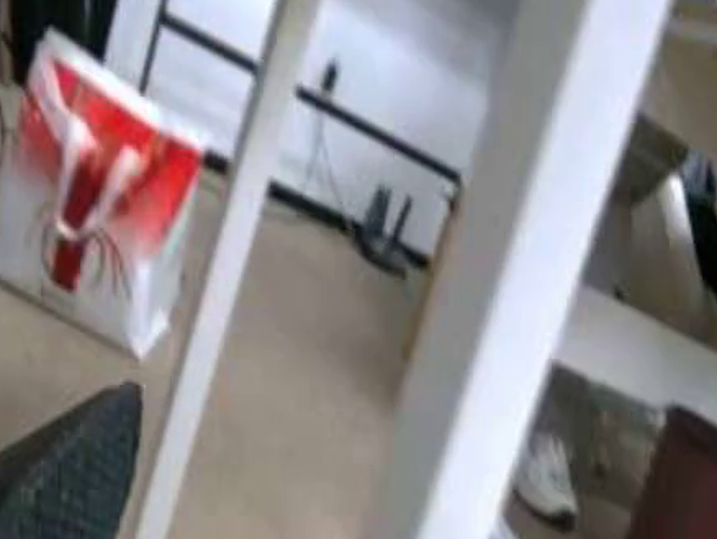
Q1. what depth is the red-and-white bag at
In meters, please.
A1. It's roughly 1.30 meters from the lens.

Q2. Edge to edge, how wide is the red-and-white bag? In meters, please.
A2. Something like 0.30 meters.

